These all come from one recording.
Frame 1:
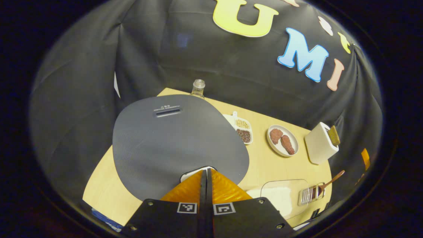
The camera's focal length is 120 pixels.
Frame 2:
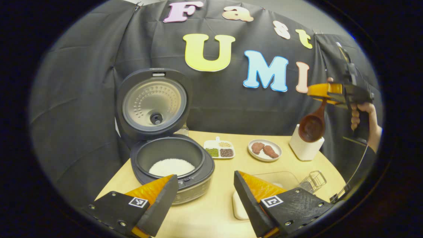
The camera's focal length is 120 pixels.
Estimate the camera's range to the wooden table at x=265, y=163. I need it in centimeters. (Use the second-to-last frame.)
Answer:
42.1
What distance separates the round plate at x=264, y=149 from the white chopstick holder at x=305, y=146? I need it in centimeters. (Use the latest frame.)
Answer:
25.7
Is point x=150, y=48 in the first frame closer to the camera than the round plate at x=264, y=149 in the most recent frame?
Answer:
Yes
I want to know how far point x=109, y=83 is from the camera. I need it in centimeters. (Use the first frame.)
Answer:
46.9
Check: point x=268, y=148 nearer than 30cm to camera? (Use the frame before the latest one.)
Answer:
No
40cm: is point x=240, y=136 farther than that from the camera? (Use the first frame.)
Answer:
Yes
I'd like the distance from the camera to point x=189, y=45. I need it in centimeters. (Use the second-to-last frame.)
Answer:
47.2
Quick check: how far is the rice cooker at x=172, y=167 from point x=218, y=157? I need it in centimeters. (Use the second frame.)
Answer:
24.2
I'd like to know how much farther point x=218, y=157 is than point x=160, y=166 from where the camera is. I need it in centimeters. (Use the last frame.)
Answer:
17.7
